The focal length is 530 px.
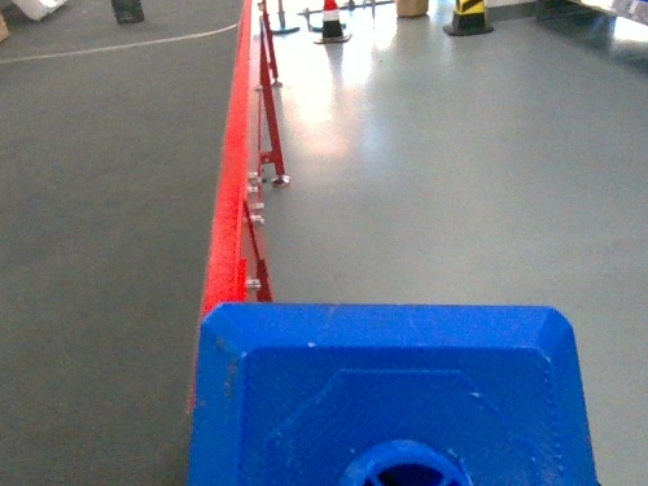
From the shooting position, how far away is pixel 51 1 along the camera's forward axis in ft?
5.853

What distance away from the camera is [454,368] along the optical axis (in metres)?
0.062

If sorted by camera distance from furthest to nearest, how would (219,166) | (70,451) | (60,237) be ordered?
1. (219,166)
2. (60,237)
3. (70,451)

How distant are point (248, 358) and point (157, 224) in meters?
0.589

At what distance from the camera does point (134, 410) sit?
392 mm

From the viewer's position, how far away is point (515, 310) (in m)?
0.069

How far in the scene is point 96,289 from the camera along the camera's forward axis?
20.63 inches

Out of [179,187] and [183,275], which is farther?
[179,187]

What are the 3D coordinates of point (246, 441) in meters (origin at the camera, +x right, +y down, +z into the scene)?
(-0.009, 0.024, 0.063)

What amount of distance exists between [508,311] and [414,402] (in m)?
0.019

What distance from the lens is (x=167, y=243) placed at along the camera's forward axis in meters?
0.585

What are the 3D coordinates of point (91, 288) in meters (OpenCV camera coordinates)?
(-0.236, 0.046, 0.527)

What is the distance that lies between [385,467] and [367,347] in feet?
0.047

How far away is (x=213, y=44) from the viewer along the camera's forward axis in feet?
4.138

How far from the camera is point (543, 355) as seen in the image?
61 mm

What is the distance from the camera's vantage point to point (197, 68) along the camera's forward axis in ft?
3.672

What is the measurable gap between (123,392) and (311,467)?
39.1 centimetres

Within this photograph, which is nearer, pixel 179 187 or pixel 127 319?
pixel 127 319

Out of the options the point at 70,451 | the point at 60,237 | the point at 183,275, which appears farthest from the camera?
the point at 60,237

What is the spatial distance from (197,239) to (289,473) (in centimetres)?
54.2

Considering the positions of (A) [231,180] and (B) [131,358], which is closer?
(B) [131,358]

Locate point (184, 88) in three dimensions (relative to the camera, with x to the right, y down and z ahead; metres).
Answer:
(-0.267, -0.296, 1.016)
